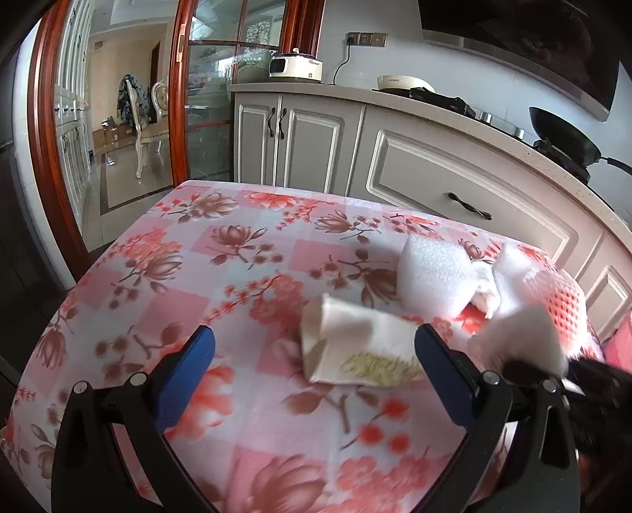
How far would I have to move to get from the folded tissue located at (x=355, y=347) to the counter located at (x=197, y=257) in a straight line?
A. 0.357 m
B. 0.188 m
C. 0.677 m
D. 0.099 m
B
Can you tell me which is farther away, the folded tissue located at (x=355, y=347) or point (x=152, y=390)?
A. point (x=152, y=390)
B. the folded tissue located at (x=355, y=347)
B
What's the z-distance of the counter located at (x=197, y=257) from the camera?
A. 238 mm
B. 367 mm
A
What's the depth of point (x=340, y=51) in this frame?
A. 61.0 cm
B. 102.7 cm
B
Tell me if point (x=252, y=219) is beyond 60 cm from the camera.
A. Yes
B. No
B
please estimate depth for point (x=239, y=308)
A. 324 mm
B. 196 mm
B
